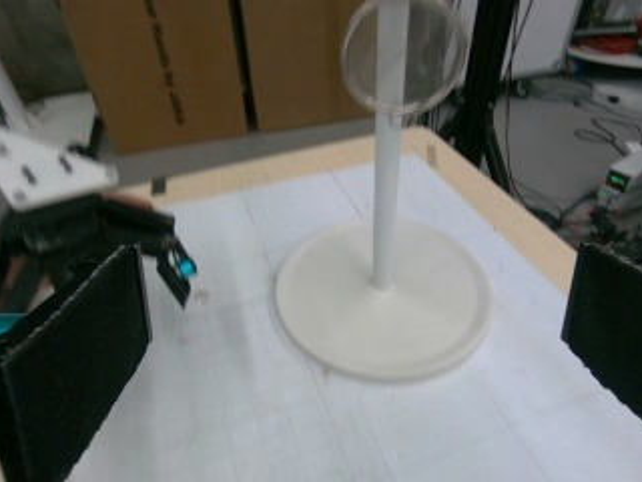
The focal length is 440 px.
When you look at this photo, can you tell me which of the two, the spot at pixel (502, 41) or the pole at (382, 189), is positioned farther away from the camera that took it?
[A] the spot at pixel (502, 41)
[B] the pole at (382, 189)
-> A
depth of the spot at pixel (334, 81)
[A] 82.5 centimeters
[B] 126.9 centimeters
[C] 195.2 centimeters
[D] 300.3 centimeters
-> C
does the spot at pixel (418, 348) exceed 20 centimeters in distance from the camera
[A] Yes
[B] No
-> A
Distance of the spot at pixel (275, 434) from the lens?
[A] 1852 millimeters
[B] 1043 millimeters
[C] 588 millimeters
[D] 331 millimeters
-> D
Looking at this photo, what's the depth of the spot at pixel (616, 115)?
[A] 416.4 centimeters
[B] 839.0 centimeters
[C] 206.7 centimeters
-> C
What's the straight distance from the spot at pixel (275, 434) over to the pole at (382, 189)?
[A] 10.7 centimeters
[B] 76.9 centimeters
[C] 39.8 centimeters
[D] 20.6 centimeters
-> D
